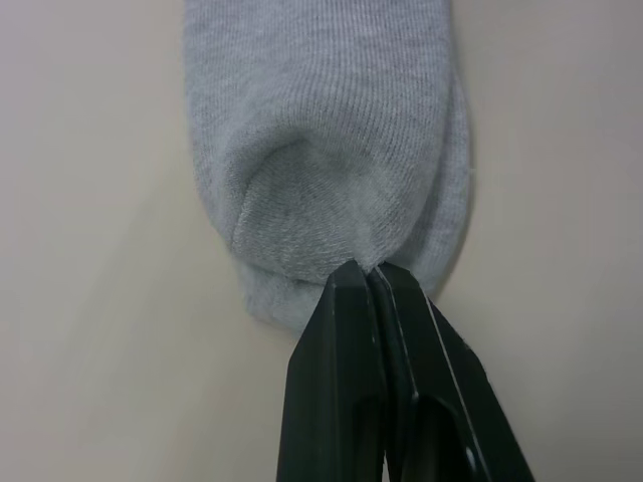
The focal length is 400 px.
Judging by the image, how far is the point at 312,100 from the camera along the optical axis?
3.43 inches

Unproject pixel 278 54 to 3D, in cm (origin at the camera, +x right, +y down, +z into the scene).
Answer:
(-1.1, -4.6, 9.8)

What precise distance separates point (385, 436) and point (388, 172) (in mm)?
53

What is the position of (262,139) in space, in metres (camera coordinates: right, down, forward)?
(-0.014, -0.024, 0.094)

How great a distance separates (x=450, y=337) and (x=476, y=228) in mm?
41

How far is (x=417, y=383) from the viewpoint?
5.8 cm

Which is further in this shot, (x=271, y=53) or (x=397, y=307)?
(x=271, y=53)

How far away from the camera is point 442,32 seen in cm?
9.0

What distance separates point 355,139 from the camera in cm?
8.9

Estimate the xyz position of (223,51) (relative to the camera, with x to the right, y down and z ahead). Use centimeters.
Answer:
(-2.8, -5.4, 11.3)

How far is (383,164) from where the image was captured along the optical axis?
0.290 ft

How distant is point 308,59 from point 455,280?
6.4 cm

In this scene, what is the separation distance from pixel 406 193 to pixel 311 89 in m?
0.031

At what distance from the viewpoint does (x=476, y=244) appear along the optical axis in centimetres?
9.9

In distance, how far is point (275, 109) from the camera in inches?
3.57

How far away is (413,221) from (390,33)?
43 millimetres

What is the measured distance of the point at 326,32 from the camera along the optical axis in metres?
0.092

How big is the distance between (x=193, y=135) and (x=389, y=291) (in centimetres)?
7.4

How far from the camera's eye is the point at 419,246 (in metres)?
0.095

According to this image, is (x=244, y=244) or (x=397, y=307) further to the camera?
(x=244, y=244)
